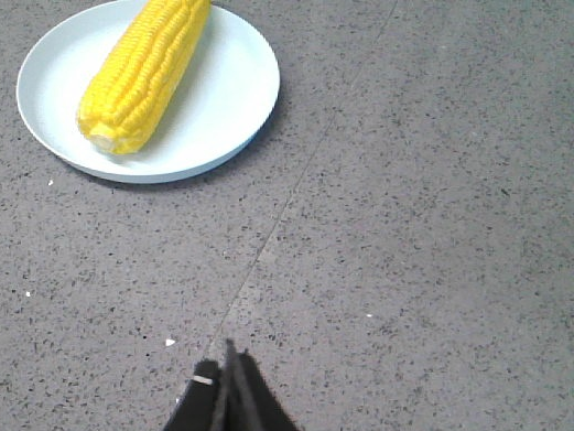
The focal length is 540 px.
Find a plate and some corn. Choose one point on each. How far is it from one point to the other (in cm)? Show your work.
Plate: pixel (223, 101), depth ≈ 39.8 cm
Corn: pixel (125, 101), depth ≈ 33.7 cm
Difference in the image plane ≈ 6.4 cm
Depth difference = 39.8 − 33.7 = 6.1 cm
Total distance = √(difference in the image plane² + depth difference²) = √(6.4² + 6.1²) = 8.8 cm
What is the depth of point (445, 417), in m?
0.278
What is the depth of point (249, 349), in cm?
29.8
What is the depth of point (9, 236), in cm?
33.8
